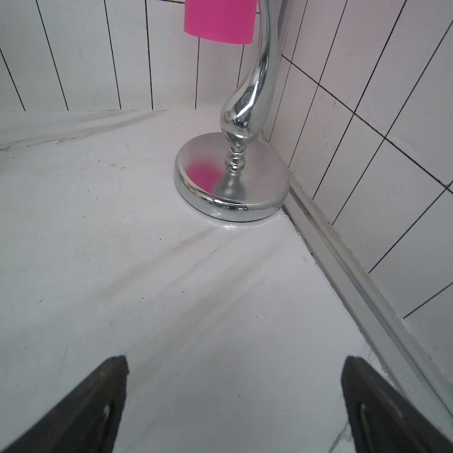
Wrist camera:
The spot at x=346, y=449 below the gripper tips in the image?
Yes.
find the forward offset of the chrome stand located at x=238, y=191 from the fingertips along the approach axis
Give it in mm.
Roughly 225 mm.
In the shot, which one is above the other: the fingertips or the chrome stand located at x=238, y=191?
The chrome stand located at x=238, y=191.
